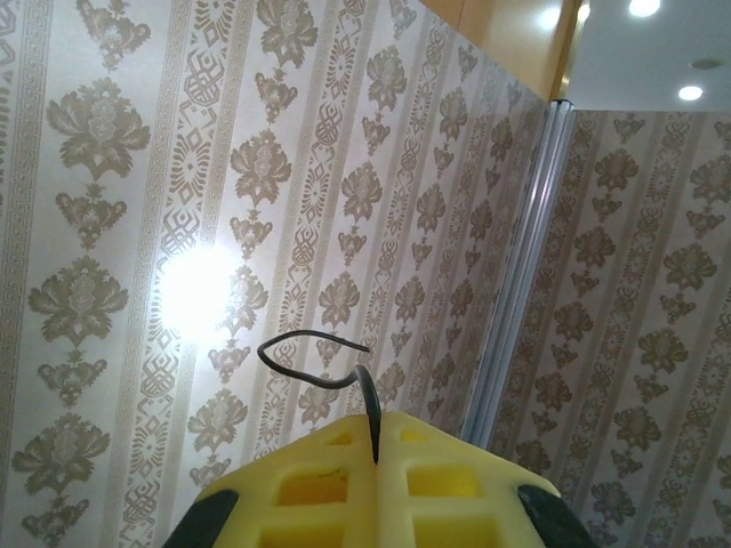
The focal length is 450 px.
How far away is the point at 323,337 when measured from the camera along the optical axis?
1.819 feet

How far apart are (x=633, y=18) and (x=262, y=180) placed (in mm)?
2293

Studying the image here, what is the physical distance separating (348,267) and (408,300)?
142mm

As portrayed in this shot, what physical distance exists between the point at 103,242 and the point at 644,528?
85.6 cm

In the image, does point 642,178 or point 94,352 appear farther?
point 642,178

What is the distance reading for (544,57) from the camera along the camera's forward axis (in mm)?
1931

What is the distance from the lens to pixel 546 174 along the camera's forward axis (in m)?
0.80

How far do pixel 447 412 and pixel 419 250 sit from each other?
1.163 feet

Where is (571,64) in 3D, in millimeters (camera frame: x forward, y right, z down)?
(2159, 990, -1030)

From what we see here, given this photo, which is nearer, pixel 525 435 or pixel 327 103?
pixel 327 103

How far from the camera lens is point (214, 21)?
36.7cm

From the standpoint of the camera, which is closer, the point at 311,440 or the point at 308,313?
the point at 311,440

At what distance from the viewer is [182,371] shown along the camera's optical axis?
431 millimetres

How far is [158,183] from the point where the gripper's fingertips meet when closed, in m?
0.35

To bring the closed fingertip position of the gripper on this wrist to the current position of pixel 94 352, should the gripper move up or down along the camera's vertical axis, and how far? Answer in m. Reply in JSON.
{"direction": "down", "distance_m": 0.031}

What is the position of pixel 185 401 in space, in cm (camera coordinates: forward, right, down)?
(44.2, -18.4, 12.6)

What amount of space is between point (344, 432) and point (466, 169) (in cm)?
63.9

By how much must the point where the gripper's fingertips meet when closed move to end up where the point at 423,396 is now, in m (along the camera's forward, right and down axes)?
(0.664, 0.090, 0.173)

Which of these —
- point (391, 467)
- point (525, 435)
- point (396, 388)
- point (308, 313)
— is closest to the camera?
point (391, 467)

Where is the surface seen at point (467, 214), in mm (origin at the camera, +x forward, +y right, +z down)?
(708, 156, -97)

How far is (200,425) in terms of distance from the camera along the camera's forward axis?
0.46 meters

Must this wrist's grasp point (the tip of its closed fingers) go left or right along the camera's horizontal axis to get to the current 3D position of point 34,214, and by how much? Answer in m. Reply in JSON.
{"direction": "left", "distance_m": 0.243}

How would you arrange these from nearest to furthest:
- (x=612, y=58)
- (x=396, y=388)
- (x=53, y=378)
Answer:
(x=53, y=378) < (x=396, y=388) < (x=612, y=58)

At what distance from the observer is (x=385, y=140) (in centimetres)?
54.3

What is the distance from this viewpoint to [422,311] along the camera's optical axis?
690mm

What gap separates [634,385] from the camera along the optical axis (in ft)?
2.36

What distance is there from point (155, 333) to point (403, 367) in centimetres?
39.3
